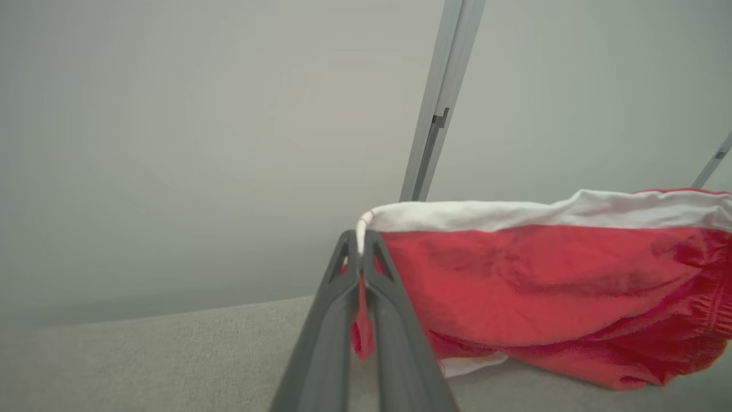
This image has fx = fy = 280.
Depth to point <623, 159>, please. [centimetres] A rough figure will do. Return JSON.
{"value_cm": 70}
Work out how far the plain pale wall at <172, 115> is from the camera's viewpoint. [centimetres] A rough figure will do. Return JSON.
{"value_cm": 36}
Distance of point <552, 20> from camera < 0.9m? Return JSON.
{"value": true}
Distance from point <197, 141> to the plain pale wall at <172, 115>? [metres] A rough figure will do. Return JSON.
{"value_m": 0.04}
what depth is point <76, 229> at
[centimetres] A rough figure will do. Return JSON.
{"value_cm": 39}
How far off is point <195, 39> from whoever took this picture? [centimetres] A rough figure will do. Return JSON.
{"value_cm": 33}
